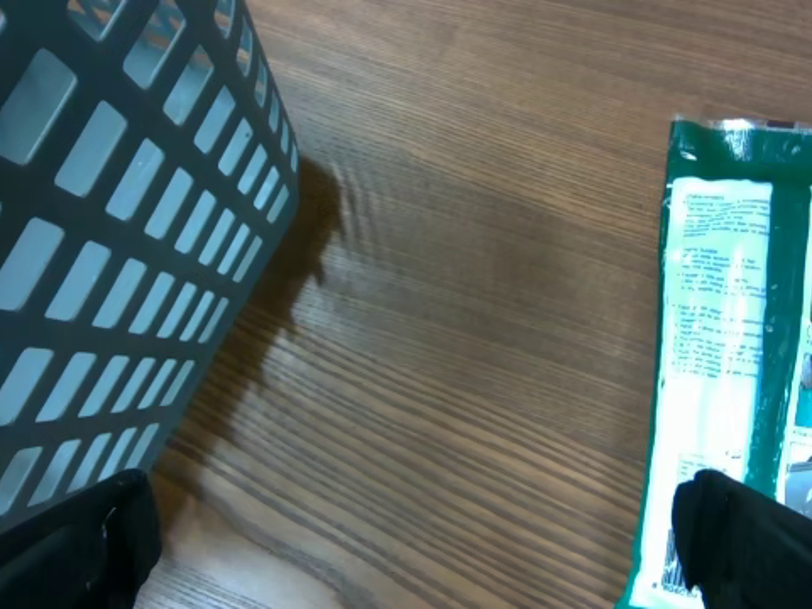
Question: is the package at pixel x=797, y=212 on the gripper's right side
Answer in JSON.
Answer: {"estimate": true}

Question: How far in the gripper's pointing direction does the package at pixel x=797, y=212 lie beyond the fingertips? Give it in centimeters. Answer in JSON.
Answer: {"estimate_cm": 22.2}

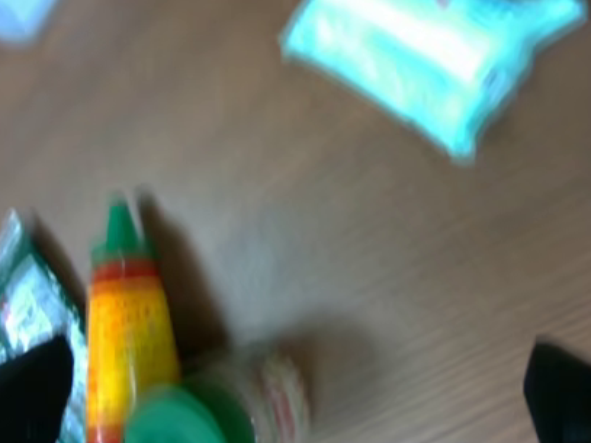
Question: is the package at pixel x=408, y=26 on the gripper's right side
Answer in JSON.
Answer: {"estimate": true}

Question: How far in the gripper's pointing direction does the package at pixel x=408, y=26 lie beyond the fingertips? Give it in centimeters. Answer in JSON.
Answer: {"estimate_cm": 15.0}

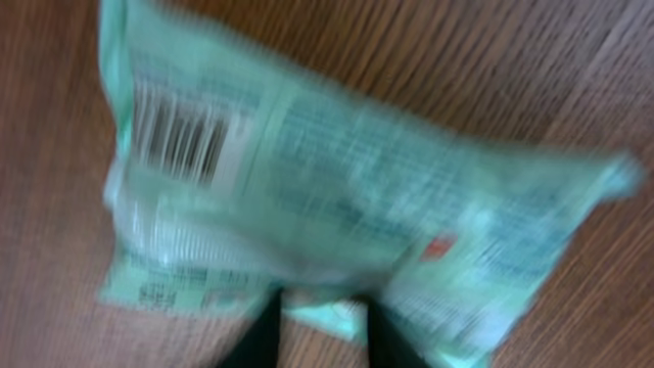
Question: is the package on the gripper's right side
Answer in JSON.
Answer: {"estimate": false}

Question: How far in the gripper's pointing direction does the package lie beyond the fingertips? Give it in centimeters. Answer in JSON.
Answer: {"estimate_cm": 2.1}

